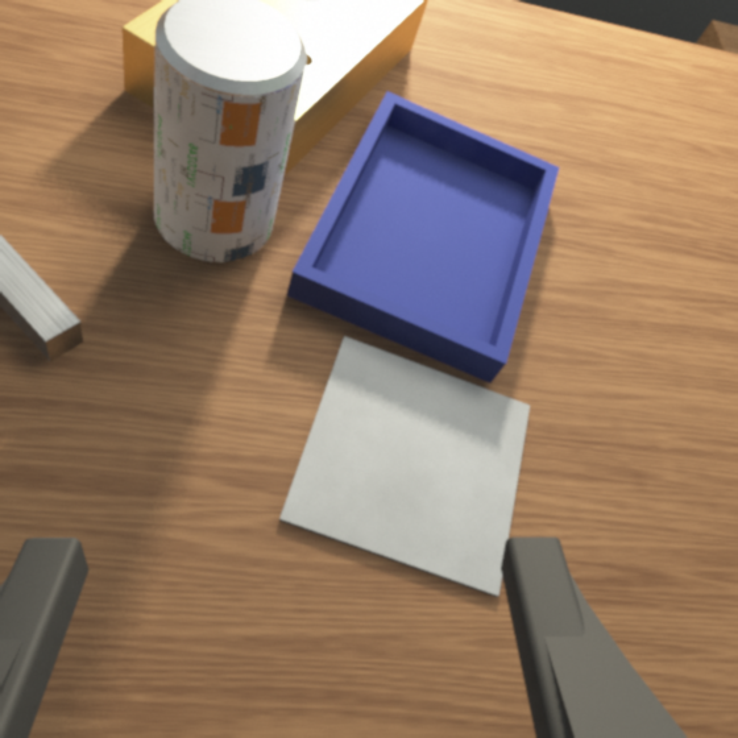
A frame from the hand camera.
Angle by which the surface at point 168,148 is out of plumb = 0 degrees
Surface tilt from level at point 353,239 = 0 degrees
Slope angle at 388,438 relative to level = 0 degrees
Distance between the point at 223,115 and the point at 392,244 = 15.1 centimeters
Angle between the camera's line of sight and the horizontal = 56 degrees
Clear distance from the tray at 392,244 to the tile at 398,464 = 0.7 centimeters
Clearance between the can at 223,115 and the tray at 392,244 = 2.3 centimeters
